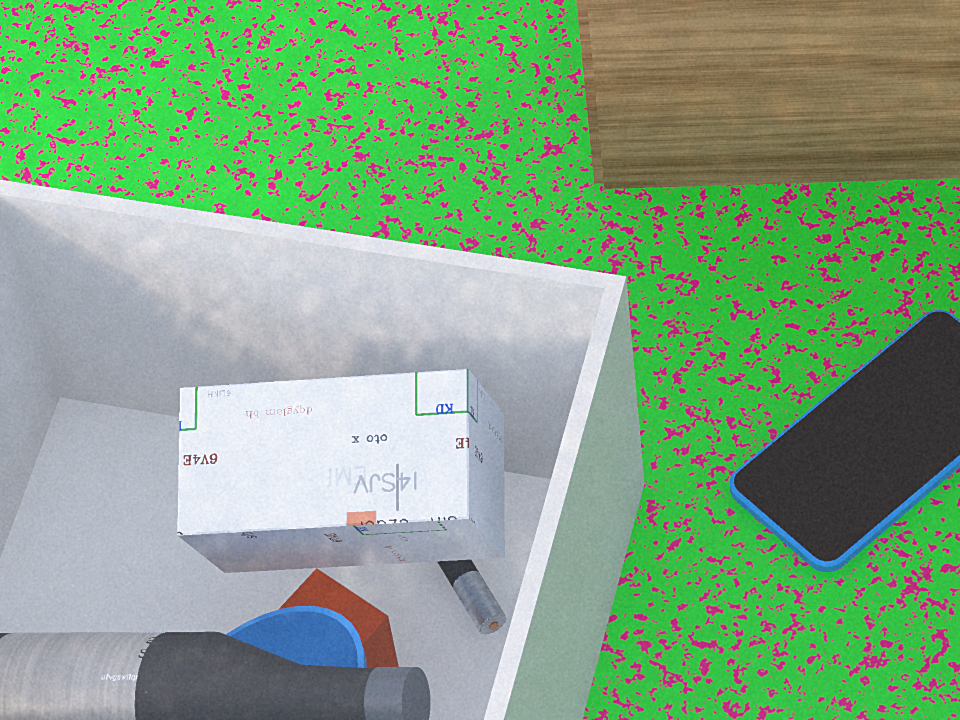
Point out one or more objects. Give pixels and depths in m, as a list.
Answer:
- battery (474, 595): 1.700 m
- phone (862, 449): 1.737 m

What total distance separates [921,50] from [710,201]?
0.479 feet

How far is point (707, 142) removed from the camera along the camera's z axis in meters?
1.813

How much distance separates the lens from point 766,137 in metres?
1.809

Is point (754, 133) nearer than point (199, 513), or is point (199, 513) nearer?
point (199, 513)

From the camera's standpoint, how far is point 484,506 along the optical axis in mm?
1613

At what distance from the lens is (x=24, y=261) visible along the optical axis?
170.4cm

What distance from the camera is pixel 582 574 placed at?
1617mm

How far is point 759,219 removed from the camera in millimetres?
1828

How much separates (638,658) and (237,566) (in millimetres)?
191

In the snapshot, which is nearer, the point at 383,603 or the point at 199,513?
the point at 199,513

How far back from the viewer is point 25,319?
5.680ft

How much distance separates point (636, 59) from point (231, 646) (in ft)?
1.263

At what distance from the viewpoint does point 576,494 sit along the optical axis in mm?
1571

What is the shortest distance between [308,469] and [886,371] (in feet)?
1.039

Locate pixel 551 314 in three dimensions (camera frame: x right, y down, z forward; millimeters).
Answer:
(32, -20, 1631)

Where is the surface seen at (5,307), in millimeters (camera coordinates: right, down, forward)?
(-220, -24, 1701)

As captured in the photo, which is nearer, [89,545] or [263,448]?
[263,448]
